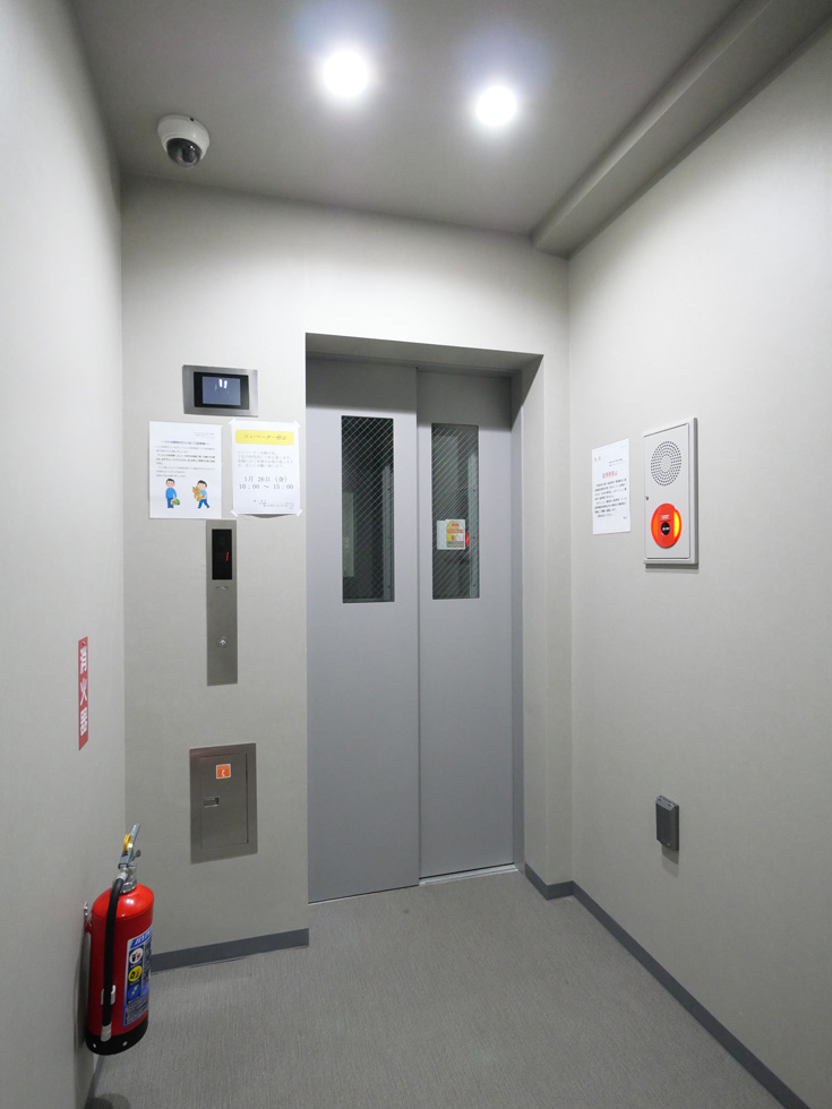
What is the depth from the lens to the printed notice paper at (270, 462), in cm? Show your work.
Opposite edges: (266, 422), (266, 516)
True size across the line of sight ≈ 30.5 cm
Size in the image = 516 − 422 = 94 px
Focal length ≈ 580 px
Distance = focal length × true size / size in the image = 580 × 30.5 / 94 = 188.2 cm
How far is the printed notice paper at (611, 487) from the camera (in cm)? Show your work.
Opposite edges: (610, 443), (611, 534)
True size across the line of sight ≈ 30.3 cm
Size in the image = √((611 − 610)² + (534 − 443)²) = 91 px
Distance = focal length × true size / size in the image = 580 × 30.3 / 91 = 193.1 cm
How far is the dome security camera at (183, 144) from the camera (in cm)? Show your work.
Opposite edges: (184, 115), (184, 167)
True size across the line of sight ≈ 14.4 cm
Size in the image = 167 − 115 = 52 px
Distance = focal length × true size / size in the image = 580 × 14.4 / 52 = 160.6 cm
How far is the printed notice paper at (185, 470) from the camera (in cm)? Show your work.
Opposite edges: (185, 423), (185, 519)
True size across the line of sight ≈ 30.0 cm
Size in the image = 519 − 423 = 96 px
Distance = focal length × true size / size in the image = 580 × 30.0 / 96 = 181.2 cm
